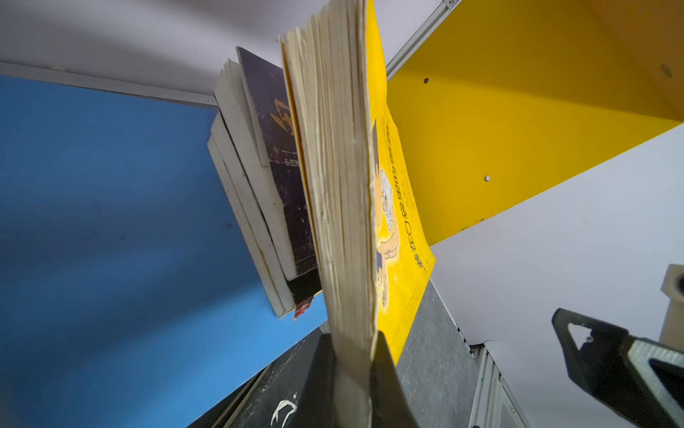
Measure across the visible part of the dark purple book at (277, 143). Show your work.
Actual size ≈ 15.0 cm
Opposite edges: (259, 57), (305, 272)
Apparent size = √((305 - 259)² + (272 - 57)²) = 220 px
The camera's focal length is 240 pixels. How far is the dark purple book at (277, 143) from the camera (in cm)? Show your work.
Distance from the camera = focal length × actual size / apparent size = 240 × 15.0 / 220 = 16.4 cm
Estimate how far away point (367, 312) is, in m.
0.06
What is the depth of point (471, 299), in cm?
62.6
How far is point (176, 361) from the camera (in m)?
0.13
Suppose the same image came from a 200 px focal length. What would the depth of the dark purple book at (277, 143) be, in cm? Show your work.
Distance from the camera = focal length × actual size / apparent size = 200 × 15.0 / 220 = 13.6 cm
